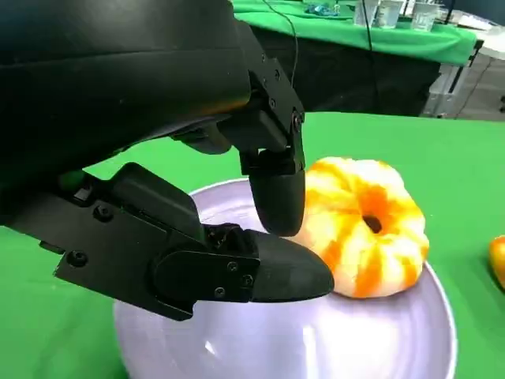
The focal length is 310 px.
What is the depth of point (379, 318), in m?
0.192
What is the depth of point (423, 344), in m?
0.173
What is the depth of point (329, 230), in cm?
19.2
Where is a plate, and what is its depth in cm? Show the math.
Pixel: (398, 335)
Edges: (115, 321), (453, 321)
Size in the image = 453 − 115 = 338 px
True size ≈ 18.3 cm
Distance = focal length × true size / size in the image = 310 × 18.3 / 338 = 16.8 cm
